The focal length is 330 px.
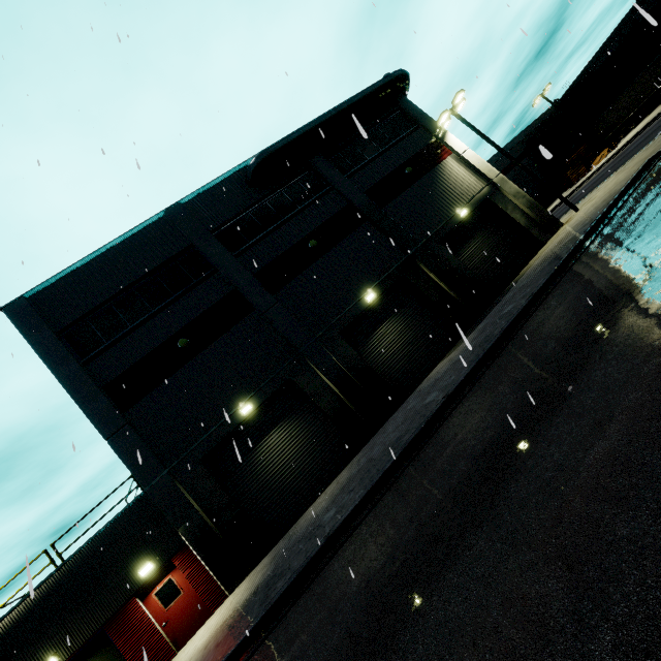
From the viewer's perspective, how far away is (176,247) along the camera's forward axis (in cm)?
1628

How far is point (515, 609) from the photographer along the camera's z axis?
3.09 metres

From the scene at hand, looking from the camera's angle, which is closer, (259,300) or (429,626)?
(429,626)

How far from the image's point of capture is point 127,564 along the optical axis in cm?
1190

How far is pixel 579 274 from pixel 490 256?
30.8 feet

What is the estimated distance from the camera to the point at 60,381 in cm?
1343

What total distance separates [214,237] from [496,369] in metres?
14.0

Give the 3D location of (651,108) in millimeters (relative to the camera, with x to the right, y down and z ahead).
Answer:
(38570, -26645, 39750)

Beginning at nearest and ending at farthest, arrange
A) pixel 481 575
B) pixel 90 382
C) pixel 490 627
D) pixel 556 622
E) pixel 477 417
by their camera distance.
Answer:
1. pixel 556 622
2. pixel 490 627
3. pixel 481 575
4. pixel 477 417
5. pixel 90 382

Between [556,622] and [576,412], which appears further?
[576,412]

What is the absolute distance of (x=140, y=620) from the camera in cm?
1144

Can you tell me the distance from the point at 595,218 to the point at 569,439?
1330 centimetres

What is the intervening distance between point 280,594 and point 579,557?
706cm

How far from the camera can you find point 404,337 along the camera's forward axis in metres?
16.6

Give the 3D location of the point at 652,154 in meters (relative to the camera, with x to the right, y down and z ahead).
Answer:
(14.40, -7.88, 14.79)

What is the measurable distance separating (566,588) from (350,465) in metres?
10.9

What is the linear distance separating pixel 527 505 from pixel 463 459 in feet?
7.88

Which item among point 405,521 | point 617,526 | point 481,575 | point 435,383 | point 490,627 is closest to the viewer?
point 617,526

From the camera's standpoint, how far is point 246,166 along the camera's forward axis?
18.5 meters

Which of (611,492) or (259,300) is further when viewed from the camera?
(259,300)

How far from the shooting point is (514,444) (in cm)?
536

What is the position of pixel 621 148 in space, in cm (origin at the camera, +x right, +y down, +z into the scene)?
(2733, -1713, 3106)

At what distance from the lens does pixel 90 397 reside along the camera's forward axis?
13375 millimetres
